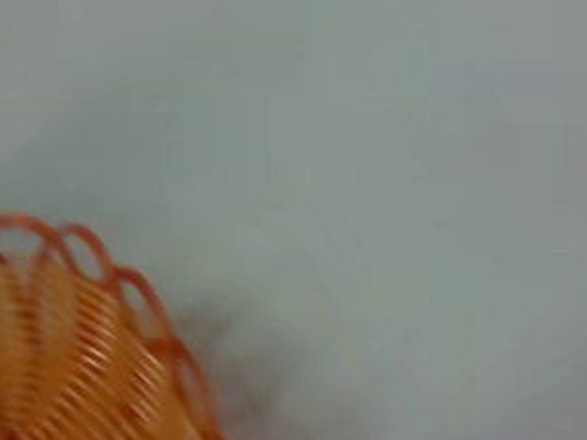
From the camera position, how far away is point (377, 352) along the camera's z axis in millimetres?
334

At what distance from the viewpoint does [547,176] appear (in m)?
0.36

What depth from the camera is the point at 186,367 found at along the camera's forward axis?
35.0 centimetres

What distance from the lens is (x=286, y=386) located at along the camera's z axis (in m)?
0.34

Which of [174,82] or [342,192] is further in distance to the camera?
[174,82]

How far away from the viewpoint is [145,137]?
0.42m

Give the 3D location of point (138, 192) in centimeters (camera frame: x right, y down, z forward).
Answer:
(-5.4, -1.0, 40.5)

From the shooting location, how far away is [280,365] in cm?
34.1

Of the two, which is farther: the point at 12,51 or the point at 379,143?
the point at 12,51

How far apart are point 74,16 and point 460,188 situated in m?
0.20

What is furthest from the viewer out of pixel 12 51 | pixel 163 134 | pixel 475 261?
pixel 12 51

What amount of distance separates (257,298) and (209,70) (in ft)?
0.36

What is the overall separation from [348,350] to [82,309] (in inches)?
3.09

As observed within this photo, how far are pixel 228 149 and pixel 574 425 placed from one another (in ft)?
0.52

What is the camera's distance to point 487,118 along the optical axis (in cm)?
37.7

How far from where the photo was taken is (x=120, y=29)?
464mm

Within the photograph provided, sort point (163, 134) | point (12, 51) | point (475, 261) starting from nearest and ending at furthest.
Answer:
point (475, 261)
point (163, 134)
point (12, 51)

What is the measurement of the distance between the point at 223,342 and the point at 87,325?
0.04 metres

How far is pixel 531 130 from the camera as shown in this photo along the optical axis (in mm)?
369

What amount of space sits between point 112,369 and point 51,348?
1.07 inches

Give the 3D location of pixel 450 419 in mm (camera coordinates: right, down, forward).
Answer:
(42, 53, 314)

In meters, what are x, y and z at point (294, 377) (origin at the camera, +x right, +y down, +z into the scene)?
(0.000, 0.046, 0.337)

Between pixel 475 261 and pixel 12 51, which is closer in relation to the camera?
pixel 475 261
